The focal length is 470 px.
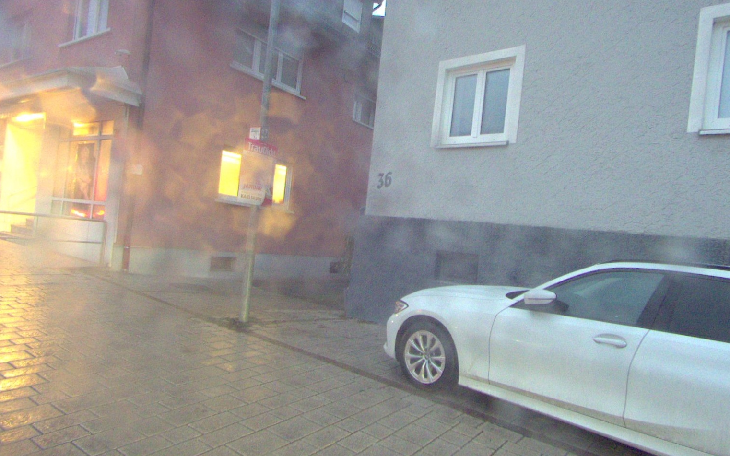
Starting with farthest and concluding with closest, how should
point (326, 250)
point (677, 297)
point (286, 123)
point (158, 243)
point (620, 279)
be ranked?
1. point (326, 250)
2. point (286, 123)
3. point (158, 243)
4. point (620, 279)
5. point (677, 297)

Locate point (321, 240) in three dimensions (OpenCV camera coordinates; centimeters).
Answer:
(-132, 37, 1469)

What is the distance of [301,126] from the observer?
1372 cm

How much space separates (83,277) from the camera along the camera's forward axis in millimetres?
8680

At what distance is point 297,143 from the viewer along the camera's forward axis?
13606 mm

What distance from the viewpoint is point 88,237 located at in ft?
34.1

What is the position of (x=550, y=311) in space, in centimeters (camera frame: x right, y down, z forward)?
(144, 62, 358)

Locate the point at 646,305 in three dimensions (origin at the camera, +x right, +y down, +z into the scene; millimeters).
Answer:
(1981, 524, 3218)

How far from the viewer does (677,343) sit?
301 cm

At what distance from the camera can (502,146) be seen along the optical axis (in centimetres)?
635

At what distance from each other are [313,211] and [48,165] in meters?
6.58

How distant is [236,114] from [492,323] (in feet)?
31.9

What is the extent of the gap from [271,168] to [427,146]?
7.73 feet

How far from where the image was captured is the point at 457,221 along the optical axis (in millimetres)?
6735

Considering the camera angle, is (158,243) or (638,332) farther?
(158,243)

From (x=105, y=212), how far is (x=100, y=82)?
8.15 feet

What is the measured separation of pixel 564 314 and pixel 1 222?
14.6 m

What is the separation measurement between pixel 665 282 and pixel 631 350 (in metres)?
0.59

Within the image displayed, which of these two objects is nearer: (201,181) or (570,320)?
(570,320)

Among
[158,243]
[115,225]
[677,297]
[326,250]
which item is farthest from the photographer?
[326,250]

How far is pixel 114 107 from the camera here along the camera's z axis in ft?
33.2

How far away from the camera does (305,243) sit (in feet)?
46.5

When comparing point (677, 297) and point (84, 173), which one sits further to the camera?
point (84, 173)
